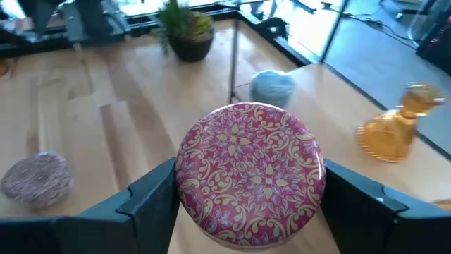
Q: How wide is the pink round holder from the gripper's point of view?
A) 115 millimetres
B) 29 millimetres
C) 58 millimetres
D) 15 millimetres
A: C
